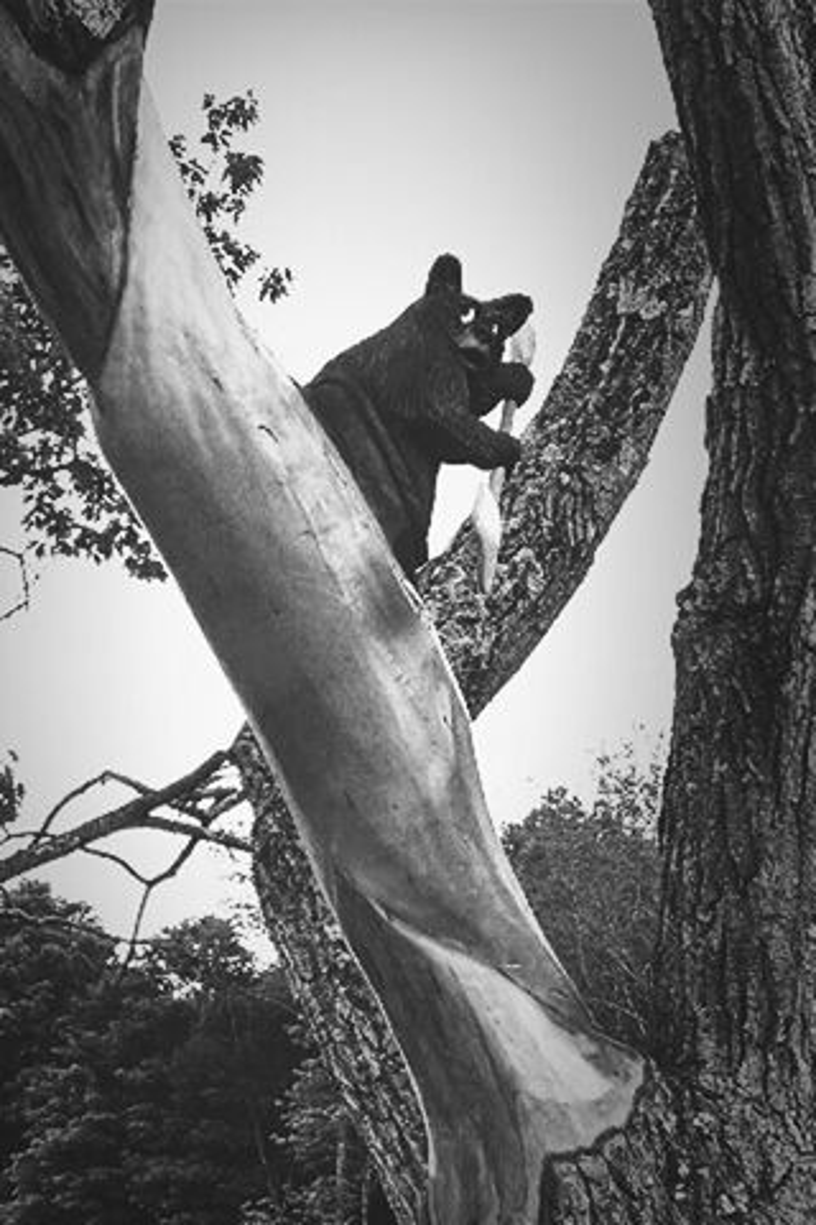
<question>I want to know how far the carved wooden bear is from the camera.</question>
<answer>3.62 m or so.</answer>
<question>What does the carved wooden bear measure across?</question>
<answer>Close to 0.49 m.</answer>
